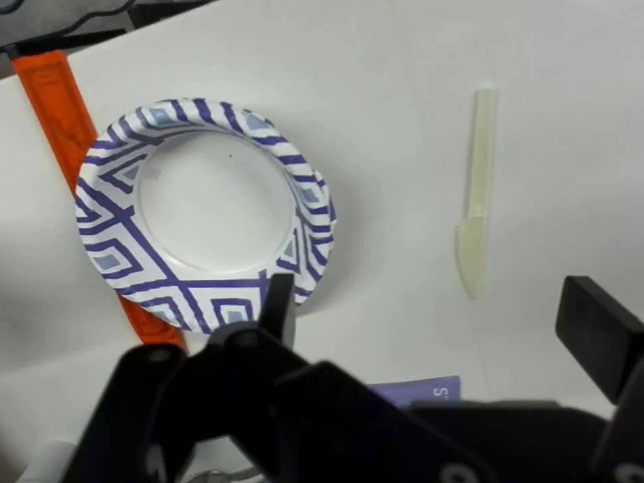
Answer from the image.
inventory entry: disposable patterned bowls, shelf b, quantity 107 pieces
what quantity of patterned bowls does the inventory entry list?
the entry lists 107 pieces.

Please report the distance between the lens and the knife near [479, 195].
Approximately 31.9 cm.

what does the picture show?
a patterned bowl, an orange strip, a pale plastic knife and a purple item on a white surface, with a black gripper in the foreground.

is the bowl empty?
yes, it looks empty.

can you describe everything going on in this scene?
a white bowl with a blue and purple geometric pattern sits on a white surface, on top of a long orange strip. to its right is a pale plastic knife, and a flat purple item is partly hidden behind the black gripper at the bottom. some dark cables or gear show at the top left.

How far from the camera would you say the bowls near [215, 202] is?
Approximately 32.2 cm.

